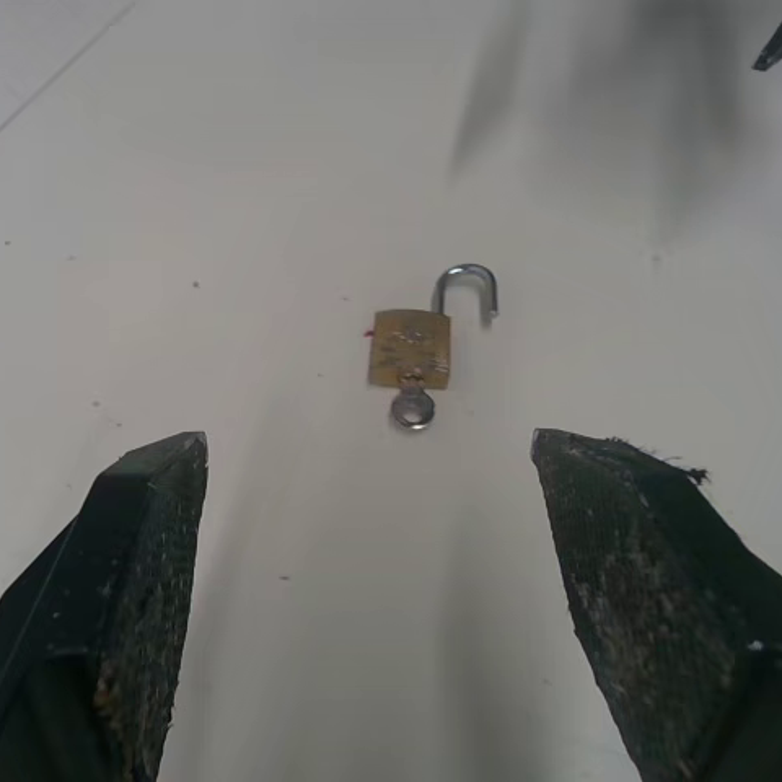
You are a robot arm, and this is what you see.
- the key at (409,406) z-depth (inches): 7.5
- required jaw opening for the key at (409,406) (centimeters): 1.2
